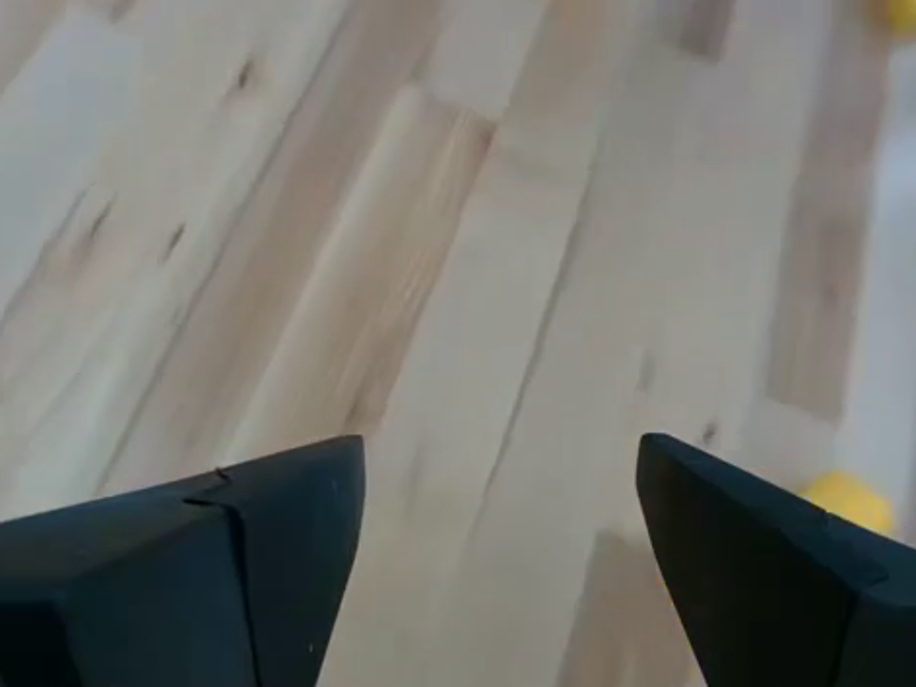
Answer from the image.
how much do we shift the wrist sideways to center the fingers on the yellow block at (841, 493)
Report lengths in inches. right 5
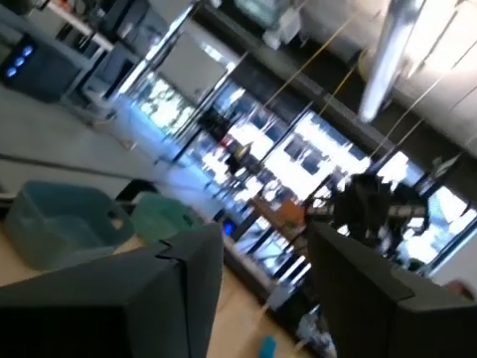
how much do we shift the wrist sideways to center the fingers on the teal bin at (69, 225)
Report lengths in inches. left 10
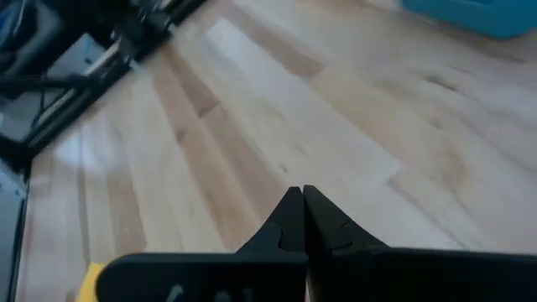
how much do we shift the wrist sideways to center the fingers on the teal bin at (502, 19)
Report lengths in inches. right 7
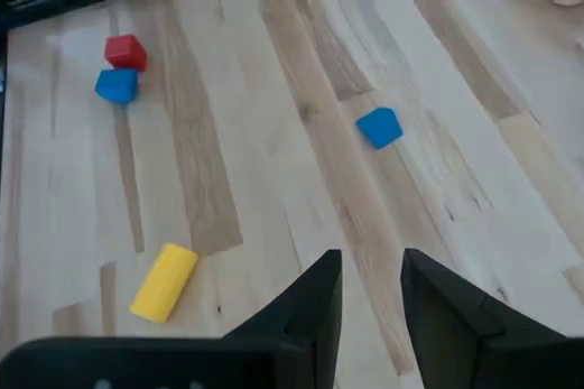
how much do we shift the wrist sideways to center the fingers on the blue block at (379, 124)
Report lengths in inches. right 1
